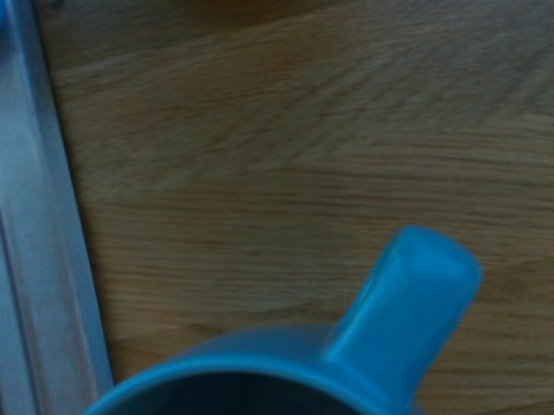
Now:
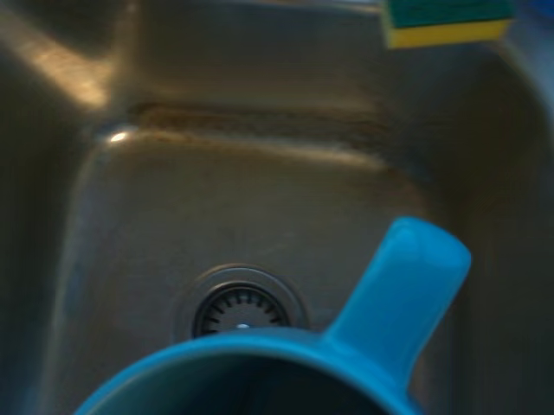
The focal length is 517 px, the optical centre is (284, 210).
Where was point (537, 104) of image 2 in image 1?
out of view
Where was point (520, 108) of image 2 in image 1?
out of view
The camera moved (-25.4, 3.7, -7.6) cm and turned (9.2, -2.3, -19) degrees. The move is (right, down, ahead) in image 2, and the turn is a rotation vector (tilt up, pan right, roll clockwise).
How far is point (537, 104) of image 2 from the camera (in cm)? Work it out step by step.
Match in image 1: out of view, so can't triangulate
Estimated depth ~ 27.2 cm
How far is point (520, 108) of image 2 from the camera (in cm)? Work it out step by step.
Match in image 1: out of view, so can't triangulate
Estimated depth ~ 27.5 cm
